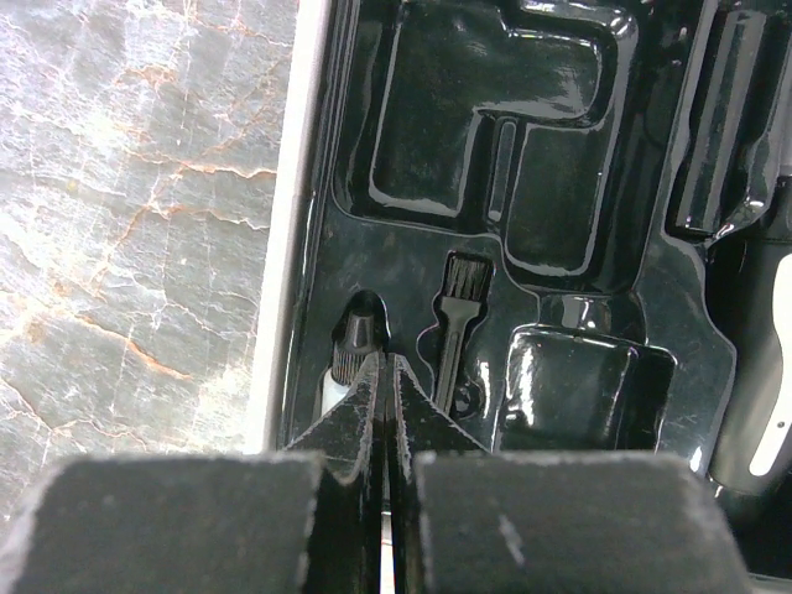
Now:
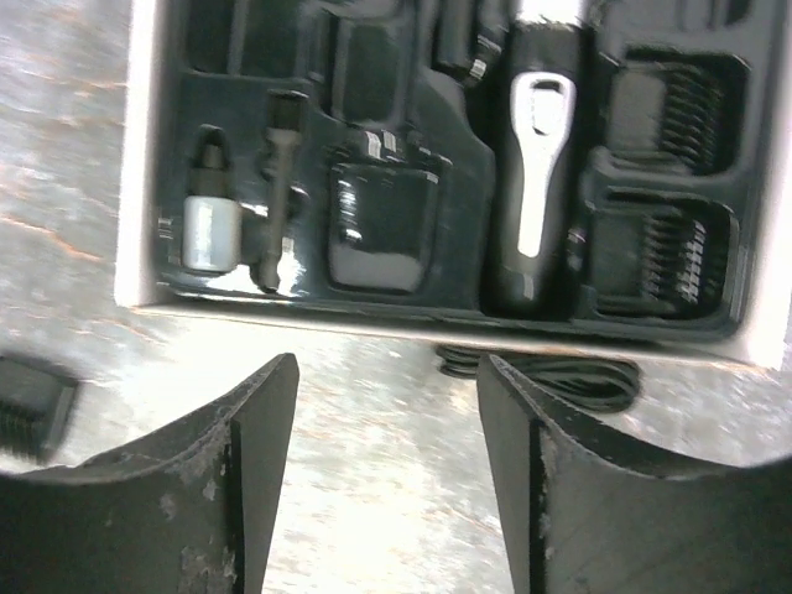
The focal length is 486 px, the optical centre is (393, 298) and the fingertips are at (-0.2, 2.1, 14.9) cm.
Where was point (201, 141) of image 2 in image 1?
[348, 304]
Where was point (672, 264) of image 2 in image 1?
out of view
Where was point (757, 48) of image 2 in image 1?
out of view
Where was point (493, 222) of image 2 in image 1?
[717, 430]
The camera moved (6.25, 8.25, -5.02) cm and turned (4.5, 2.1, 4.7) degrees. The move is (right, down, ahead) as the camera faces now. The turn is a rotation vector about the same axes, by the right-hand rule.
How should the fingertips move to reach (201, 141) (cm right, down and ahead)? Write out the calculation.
Same point in image 1: (348, 304)
Lens distortion: small
Without the rotation = (348, 304) rotated by (-4.5, -2.1, -4.7) degrees = (332, 347)
Parallax in y = 347 - 141 = 206 px
Pixels from centre = 347 - 298 = 49 px
Depth = (focal length · move down - pixels from centre · move ahead) / parallax = (486 · 8.25 - 49 · (-5.02)) / 206 = (4009.5 - (-245.98)) / 206 = 4255.48 / 206 = 20.7 cm
Right of the camera = (x - centre x) · depth / focal length = (201 - 393) · 20.7 / 486 = -8.2 cm
Down from the camera = (y - centre y) · depth / focal length = (141 - 298) · 20.7 / 486 = -6.7 cm
From the fingertips = (right, down, depth) - fingertips = (-8.2, -6.7, 20.7) - (-0.2, 2.1, 14.9) = (-8.0, -8.8, 5.8) cm
Between the fingers? no
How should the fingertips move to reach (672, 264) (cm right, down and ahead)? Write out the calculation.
Same point in image 1: out of view, so can't triangulate
Estimated depth ≈ 20.7 cm
Right of the camera = (x - centre x) · depth / focal length = (672 - 393) · 20.7 / 486 = 11.9 cm
Down from the camera = (y - centre y) · depth / focal length = (264 - 298) · 20.7 / 486 = -1.4 cm
From the fingertips = (right, down, depth) - fingertips = (11.9, -1.4, 20.7) - (-0.2, 2.1, 14.9) = (12.1, -3.5, 5.8) cm
Between the fingers? no
